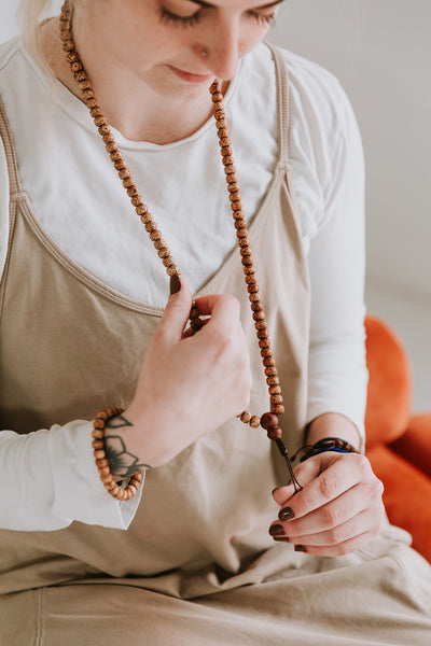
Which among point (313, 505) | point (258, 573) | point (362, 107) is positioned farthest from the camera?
point (362, 107)

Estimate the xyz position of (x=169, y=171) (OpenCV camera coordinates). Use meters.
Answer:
(-0.05, -0.15, 0.73)

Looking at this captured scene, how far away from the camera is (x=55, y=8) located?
0.89 meters

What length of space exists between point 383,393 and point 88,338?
77 cm

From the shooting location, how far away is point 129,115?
2.32 feet

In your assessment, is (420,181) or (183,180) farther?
(420,181)

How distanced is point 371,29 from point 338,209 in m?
0.50

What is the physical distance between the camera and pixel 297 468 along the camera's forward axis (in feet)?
2.42

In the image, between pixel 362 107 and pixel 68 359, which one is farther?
pixel 362 107

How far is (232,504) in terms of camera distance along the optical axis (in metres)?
0.80

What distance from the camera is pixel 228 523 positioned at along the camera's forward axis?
31.2 inches

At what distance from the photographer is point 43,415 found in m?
0.73

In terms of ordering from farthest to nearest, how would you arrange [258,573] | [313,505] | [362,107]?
[362,107], [258,573], [313,505]

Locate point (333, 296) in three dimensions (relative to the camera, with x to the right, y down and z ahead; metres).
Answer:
(0.15, -0.03, 0.88)

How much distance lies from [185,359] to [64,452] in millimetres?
155

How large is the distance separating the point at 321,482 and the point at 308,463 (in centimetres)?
5

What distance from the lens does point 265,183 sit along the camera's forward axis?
2.55 ft

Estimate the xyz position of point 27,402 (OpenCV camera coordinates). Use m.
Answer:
(-0.19, 0.08, 0.73)

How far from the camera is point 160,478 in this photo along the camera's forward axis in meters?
0.73

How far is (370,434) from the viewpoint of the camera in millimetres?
1296

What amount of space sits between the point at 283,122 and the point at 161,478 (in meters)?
0.41

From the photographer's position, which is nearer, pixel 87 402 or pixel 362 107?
pixel 87 402

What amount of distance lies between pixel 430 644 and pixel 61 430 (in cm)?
43
